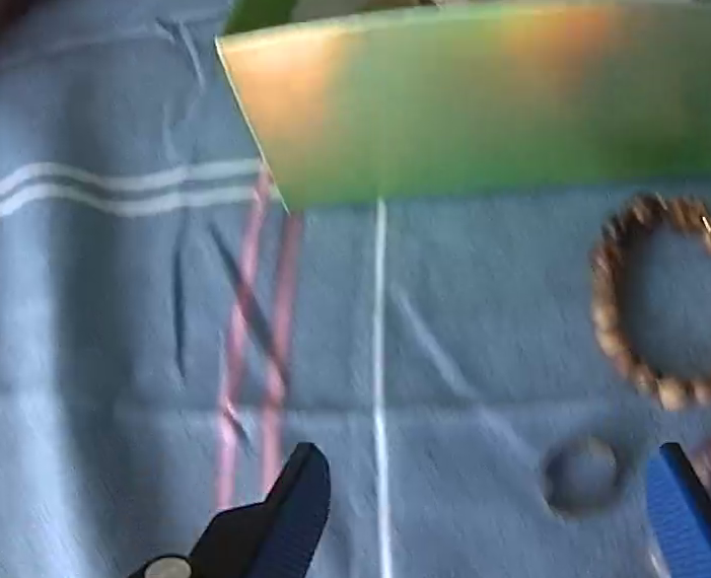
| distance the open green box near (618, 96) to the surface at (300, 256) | 4.4 inches |
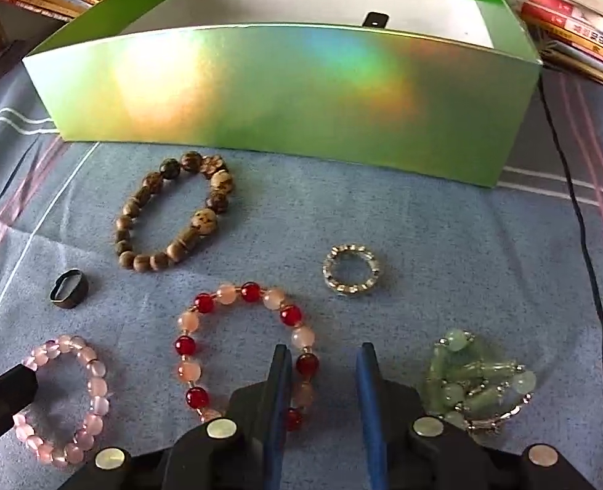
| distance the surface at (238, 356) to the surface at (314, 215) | 2.7 inches |
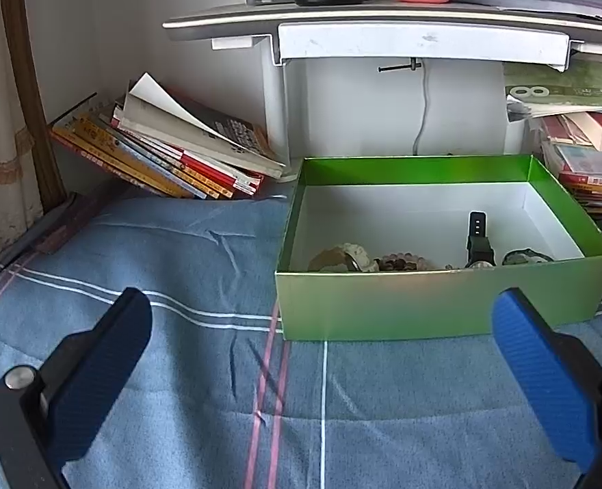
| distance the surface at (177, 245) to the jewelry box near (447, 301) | 11.6 inches |
